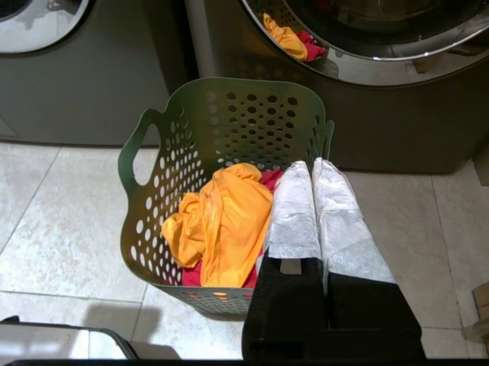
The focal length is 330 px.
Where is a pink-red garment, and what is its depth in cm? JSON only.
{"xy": [315, 50], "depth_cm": 58.1}
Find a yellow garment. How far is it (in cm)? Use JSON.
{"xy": [280, 33], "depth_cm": 56.5}
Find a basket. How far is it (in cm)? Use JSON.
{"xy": [233, 121], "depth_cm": 68.5}
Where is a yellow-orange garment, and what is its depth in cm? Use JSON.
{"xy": [215, 229], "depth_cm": 59.2}
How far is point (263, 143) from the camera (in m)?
0.731
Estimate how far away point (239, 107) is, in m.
0.656
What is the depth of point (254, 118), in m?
0.677
